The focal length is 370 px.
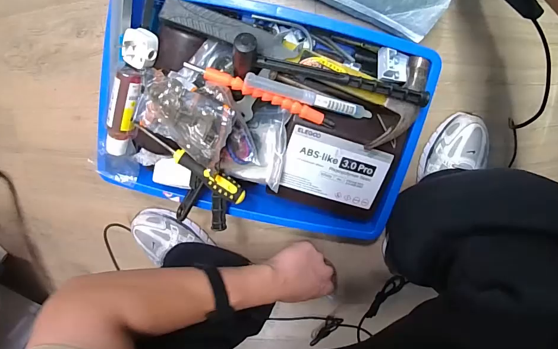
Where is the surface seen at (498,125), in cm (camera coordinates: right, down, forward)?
(37.2, -7.1, 53.5)

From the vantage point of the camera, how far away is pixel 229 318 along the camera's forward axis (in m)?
0.481

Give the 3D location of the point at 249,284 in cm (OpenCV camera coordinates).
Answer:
(-3.6, 14.0, 44.8)

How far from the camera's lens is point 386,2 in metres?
0.399

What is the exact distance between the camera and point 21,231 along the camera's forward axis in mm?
703

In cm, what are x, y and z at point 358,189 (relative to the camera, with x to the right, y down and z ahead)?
(10.5, 2.1, 48.1)

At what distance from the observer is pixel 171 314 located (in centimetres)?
36.9

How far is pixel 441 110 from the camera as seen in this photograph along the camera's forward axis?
0.528 m

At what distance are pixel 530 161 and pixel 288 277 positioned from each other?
479 mm

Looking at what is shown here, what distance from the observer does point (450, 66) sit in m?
0.497

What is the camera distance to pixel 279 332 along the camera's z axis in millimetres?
766

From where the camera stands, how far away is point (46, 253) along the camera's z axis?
2.352 feet

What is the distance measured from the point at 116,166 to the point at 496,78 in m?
0.613

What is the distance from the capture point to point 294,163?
467 mm
